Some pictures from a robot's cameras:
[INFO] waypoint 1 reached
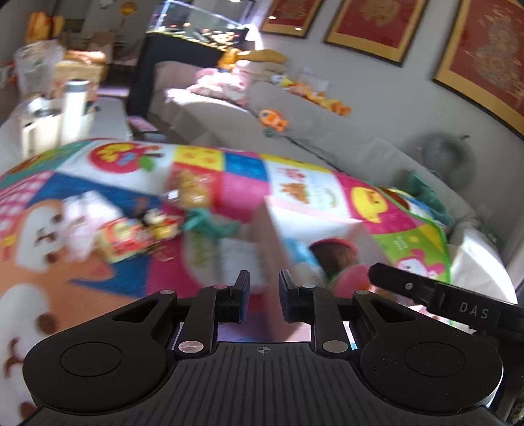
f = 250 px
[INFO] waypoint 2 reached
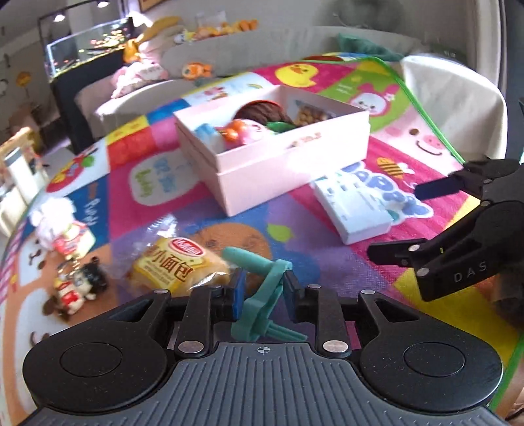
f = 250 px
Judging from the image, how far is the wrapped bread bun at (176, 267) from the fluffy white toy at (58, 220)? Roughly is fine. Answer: Roughly 224 millimeters.
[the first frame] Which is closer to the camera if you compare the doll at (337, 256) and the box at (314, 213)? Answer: Should be the doll.
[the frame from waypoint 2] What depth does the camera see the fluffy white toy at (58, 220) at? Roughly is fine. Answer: Approximately 233 millimeters.
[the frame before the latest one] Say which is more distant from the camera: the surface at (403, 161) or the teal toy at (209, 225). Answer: The farther one is the surface at (403, 161).
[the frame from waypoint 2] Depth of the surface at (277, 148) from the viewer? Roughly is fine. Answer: I'd say 224 millimeters.
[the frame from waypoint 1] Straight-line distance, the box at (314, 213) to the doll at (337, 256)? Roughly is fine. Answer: My estimate is 91 millimeters.
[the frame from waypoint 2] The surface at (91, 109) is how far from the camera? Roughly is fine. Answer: The depth is 1499 millimeters.
